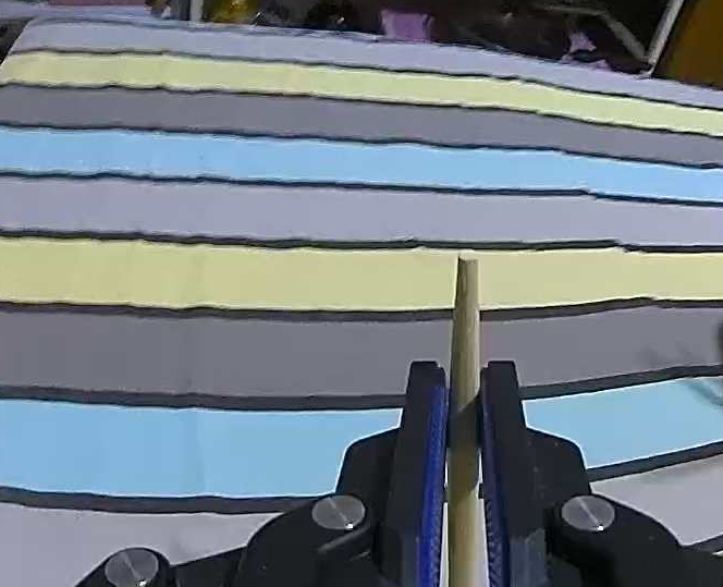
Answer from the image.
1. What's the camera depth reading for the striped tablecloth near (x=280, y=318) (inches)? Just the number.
13.4
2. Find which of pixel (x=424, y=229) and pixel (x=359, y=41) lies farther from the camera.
pixel (x=359, y=41)
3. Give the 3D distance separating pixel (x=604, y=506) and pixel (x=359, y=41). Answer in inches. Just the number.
21.0
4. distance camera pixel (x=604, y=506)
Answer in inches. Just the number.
3.1
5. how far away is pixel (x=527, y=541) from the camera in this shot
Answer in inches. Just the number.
3.0
